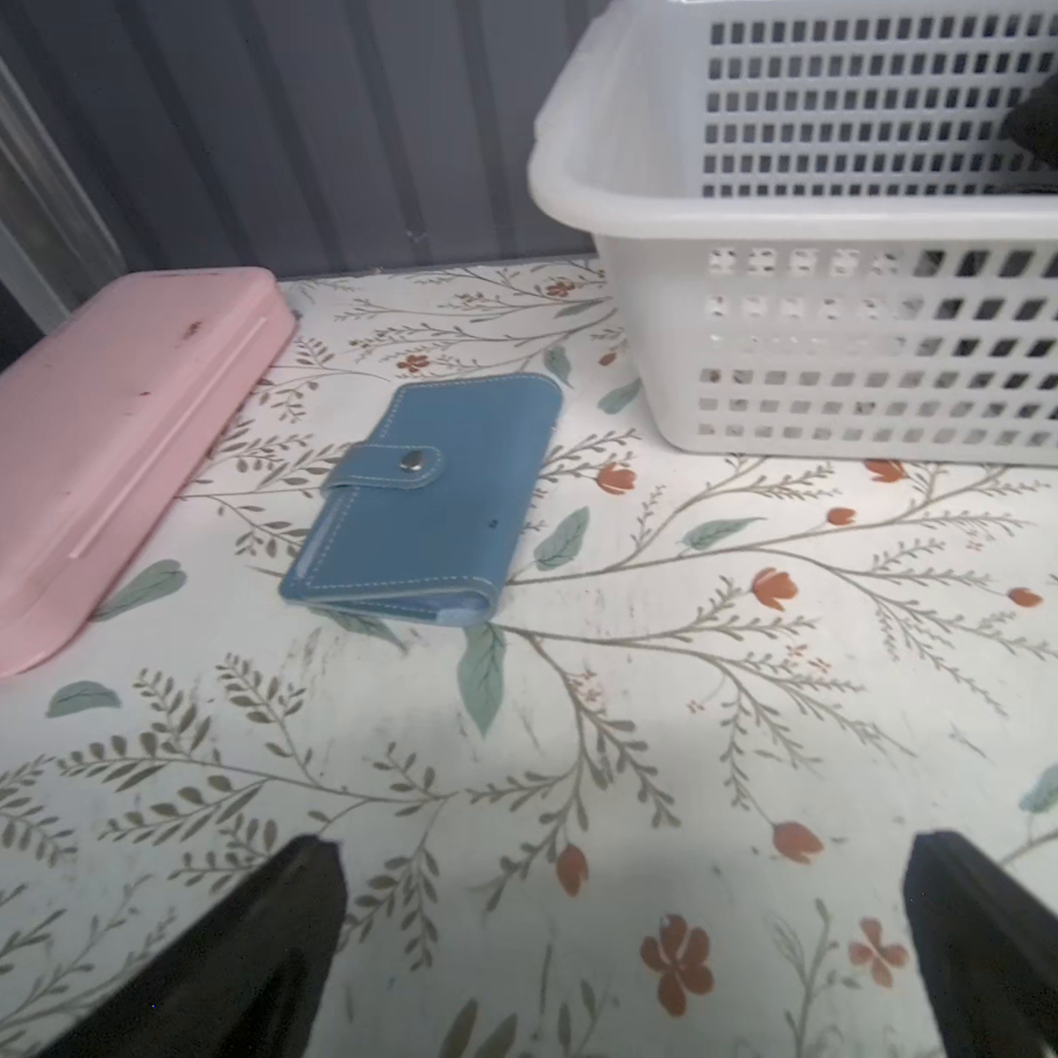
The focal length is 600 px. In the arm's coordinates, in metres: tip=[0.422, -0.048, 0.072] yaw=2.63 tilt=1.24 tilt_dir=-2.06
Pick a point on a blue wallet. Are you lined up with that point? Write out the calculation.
Blue wallet: pixel (408, 550)
Where the gripper would land if it went straight down: (632, 948)
Error right in the picture ≈ -0.069 m
Error up in the picture ≈ 0.098 m
Picture right, in the arm's axes = (cos(yaw), sin(yaw)) = (cos(2.63), sin(2.63)) = (-0.872, 0.490)
Picture up, in the arm's axes = (-sin(yaw), cos(yaw)) = (-0.490, -0.872)
Move = error right × picture right + error up × picture up = -0.069 × (-0.872, 0.490) + 0.098 × (-0.490, -0.872) = (0.012, -0.119) m
Target = tip + move = (0.422, -0.048) + (0.012, -0.119) = (0.434, -0.167) m
Distance to move = √(0.012² + (-0.119)²) = 0.120 m
Lined up (within 0.02 m)? 0.120 ≥ 0.02, so no
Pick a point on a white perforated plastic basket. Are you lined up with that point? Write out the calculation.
White perforated plastic basket: pixel (862, 307)
Where the gripper would land if it went straight down: (632, 948)
Error right in the picture ≈ 0.073 m
Error up in the picture ≈ 0.132 m
Picture right, in the arm's axes = (cos(yaw), sin(yaw)) = (cos(2.63), sin(2.63)) = (-0.872, 0.490)
Picture up, in the arm's axes = (-sin(yaw), cos(yaw)) = (-0.490, -0.872)
Move = error right × picture right + error up × picture up = 0.073 × (-0.872, 0.490) + 0.132 × (-0.490, -0.872) = (-0.128, -0.079) m
Target = tip + move = (0.422, -0.048) + (-0.128, -0.079) = (0.294, -0.127) m
Distance to move = √((-0.128)² + (-0.079)²) = 0.150 m
Lined up (within 0.02 m)? 0.150 ≥ 0.02, so no
